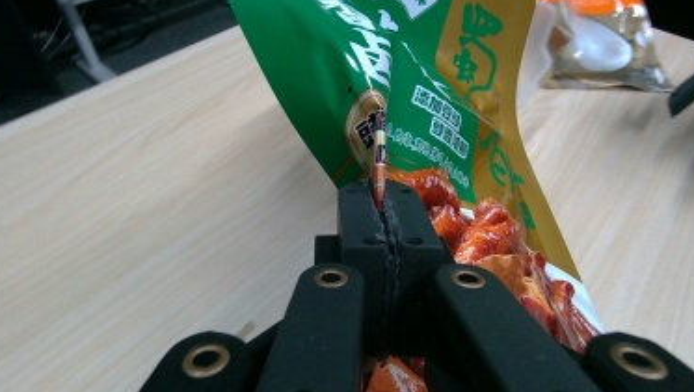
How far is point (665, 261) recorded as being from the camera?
1.006 feet

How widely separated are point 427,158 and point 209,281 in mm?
183

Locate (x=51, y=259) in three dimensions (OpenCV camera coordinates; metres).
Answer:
(-0.207, 0.044, 0.277)

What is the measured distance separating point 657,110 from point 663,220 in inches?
6.43

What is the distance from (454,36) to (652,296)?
245mm

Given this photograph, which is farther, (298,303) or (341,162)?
(341,162)

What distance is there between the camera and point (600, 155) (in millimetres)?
379

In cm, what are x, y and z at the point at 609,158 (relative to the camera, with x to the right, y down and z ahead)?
(24.3, -3.5, 37.6)

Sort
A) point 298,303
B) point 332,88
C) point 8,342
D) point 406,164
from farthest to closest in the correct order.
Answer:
point 8,342 → point 406,164 → point 332,88 → point 298,303

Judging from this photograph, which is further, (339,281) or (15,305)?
(15,305)

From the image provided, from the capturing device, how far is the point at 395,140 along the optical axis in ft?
0.498

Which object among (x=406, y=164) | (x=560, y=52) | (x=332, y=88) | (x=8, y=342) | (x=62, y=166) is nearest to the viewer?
(x=332, y=88)

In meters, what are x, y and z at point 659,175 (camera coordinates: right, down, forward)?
(0.281, -0.019, 0.366)

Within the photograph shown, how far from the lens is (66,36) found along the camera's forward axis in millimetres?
1579

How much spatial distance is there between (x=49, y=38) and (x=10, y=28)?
526 millimetres

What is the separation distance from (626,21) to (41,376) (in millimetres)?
612

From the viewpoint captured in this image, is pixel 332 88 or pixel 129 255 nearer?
pixel 332 88

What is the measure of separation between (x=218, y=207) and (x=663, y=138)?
0.426 m

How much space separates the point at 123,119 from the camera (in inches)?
14.74

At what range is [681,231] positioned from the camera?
32.7cm

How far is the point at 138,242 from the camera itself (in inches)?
11.43

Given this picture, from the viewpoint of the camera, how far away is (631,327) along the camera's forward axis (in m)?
0.271

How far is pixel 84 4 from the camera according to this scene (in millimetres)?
1665
